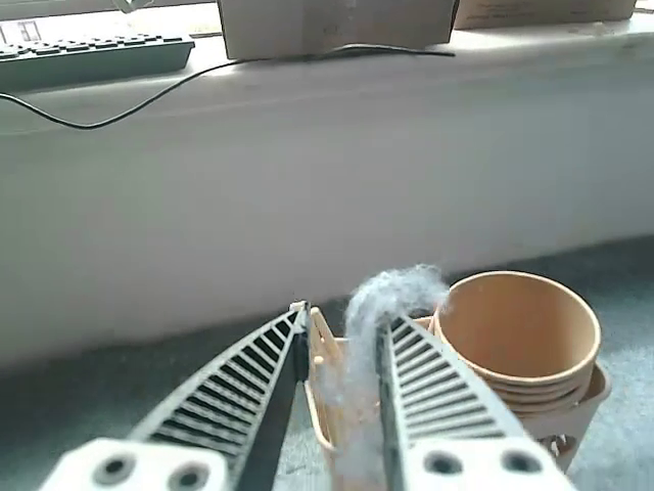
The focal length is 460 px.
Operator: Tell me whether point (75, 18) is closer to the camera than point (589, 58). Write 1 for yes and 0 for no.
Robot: 0
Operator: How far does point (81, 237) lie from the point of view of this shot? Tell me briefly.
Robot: It's about 43.0 cm away.
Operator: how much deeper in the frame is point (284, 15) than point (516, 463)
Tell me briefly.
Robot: It's 27.3 cm deeper.
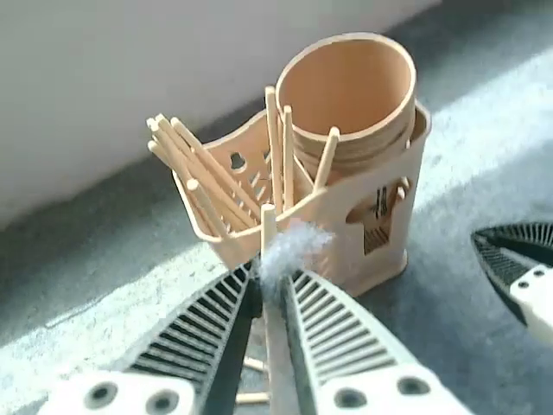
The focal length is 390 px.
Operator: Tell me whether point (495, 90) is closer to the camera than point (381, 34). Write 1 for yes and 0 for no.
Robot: 1
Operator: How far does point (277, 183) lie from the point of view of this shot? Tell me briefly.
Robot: It's about 23.6 cm away.
